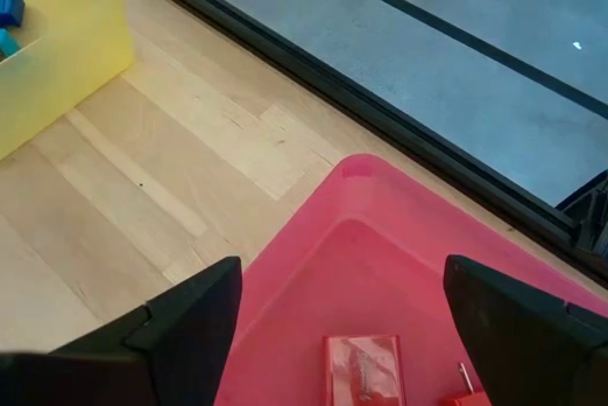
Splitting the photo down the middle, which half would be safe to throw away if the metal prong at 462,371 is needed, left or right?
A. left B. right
A.

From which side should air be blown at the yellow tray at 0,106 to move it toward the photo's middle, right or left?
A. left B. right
A.

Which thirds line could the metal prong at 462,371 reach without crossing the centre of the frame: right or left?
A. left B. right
B.

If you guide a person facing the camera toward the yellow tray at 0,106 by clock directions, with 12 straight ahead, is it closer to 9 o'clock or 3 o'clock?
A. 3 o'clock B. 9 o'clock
A.

